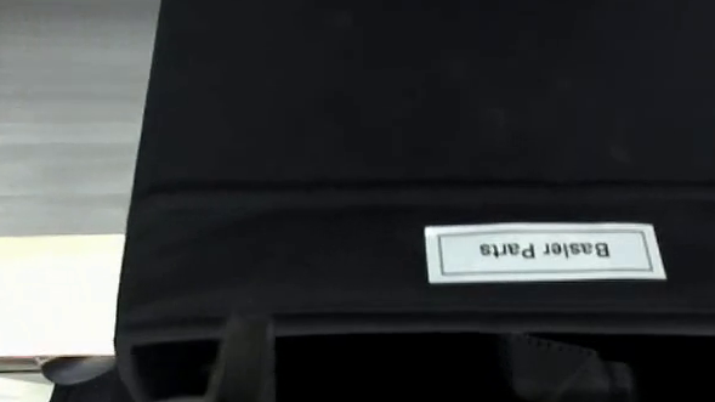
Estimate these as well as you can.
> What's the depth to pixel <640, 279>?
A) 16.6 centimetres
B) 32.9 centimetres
B
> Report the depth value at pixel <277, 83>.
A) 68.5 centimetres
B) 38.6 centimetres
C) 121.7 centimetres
B
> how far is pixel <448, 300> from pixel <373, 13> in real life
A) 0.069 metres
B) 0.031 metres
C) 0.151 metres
C
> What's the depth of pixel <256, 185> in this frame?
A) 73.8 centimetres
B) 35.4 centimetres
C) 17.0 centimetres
B
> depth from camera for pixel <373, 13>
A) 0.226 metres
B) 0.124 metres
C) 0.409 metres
C
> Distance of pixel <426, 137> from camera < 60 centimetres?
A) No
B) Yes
B
